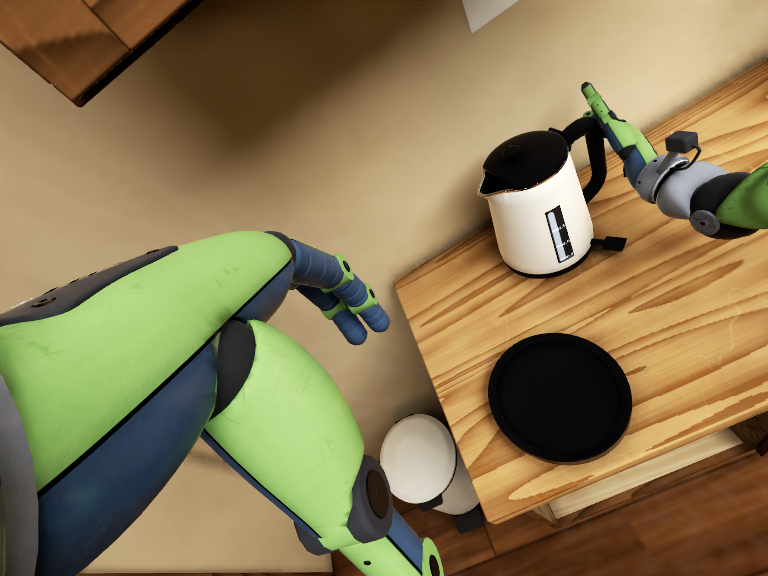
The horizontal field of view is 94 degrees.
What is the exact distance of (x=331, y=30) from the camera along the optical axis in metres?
0.47

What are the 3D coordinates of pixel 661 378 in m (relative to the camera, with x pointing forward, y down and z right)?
(0.469, 0.117, 0.360)

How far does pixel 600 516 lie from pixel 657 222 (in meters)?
0.96

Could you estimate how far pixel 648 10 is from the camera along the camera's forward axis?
0.55 meters

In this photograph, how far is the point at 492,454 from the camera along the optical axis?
51.6cm

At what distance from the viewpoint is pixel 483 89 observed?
0.57 metres

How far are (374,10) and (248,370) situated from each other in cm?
54.5

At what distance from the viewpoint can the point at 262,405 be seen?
0.247 ft

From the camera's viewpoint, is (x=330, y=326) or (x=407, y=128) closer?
(x=407, y=128)

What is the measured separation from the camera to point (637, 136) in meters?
0.51

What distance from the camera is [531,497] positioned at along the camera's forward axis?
1.528 feet

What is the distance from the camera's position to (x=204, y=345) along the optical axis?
0.07 m

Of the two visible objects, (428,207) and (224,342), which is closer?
(224,342)

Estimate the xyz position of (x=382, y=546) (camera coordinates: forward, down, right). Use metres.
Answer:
(0.100, 0.072, 0.000)

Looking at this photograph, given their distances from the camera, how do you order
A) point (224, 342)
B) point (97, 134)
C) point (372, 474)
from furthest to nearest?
1. point (97, 134)
2. point (372, 474)
3. point (224, 342)

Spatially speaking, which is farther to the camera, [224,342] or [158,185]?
[158,185]

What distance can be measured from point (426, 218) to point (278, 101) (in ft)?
1.10

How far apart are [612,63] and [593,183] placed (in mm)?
194

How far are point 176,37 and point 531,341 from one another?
628 millimetres

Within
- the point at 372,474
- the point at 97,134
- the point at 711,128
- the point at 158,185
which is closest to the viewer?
the point at 372,474

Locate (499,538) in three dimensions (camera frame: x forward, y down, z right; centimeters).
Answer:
(117.9, 81.7, 37.7)

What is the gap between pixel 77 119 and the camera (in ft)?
1.54

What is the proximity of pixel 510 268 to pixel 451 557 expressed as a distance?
1.09 metres
